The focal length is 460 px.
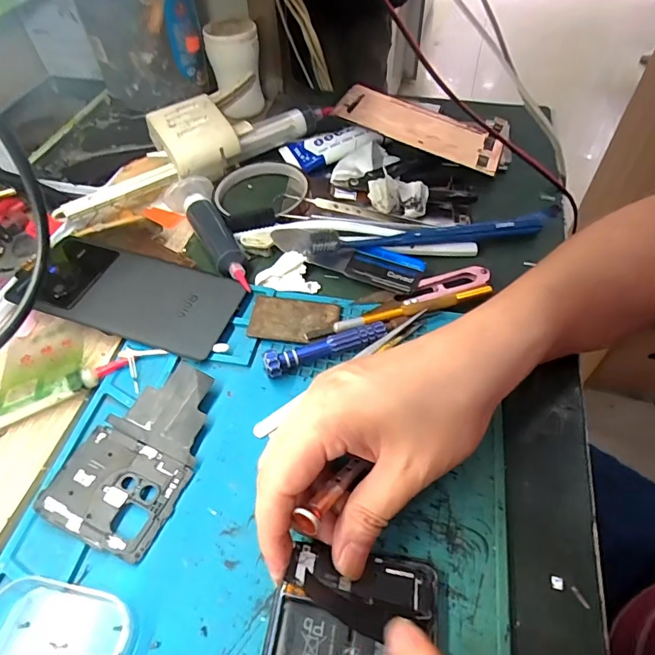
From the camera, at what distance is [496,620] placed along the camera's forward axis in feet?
0.684

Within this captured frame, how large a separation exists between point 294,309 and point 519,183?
24.3 centimetres

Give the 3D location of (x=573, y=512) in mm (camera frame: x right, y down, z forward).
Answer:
(129, 97, 239)

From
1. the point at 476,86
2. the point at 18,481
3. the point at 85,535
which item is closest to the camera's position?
the point at 85,535

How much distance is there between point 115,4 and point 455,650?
1.776 feet

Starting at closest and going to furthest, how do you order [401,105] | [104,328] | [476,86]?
[104,328] < [401,105] < [476,86]

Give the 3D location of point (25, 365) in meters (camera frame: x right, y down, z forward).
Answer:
(-0.201, 0.025, 0.305)

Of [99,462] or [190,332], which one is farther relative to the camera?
[190,332]

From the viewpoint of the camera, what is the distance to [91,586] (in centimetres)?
22.1

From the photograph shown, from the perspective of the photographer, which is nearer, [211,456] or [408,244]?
[211,456]

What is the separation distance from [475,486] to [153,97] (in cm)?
47.3

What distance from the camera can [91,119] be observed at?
494mm

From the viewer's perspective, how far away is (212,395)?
28.7 centimetres

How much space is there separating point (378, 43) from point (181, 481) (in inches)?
22.88

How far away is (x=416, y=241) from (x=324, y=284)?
7.9 cm

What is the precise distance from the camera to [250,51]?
458 mm

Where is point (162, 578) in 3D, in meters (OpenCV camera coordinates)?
(-0.081, 0.123, 0.224)

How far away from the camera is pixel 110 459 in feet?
0.837

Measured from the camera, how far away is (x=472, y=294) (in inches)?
12.71

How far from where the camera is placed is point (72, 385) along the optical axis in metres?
0.281

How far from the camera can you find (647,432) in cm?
111.6

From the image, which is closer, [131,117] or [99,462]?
[99,462]

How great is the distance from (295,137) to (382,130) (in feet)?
0.282
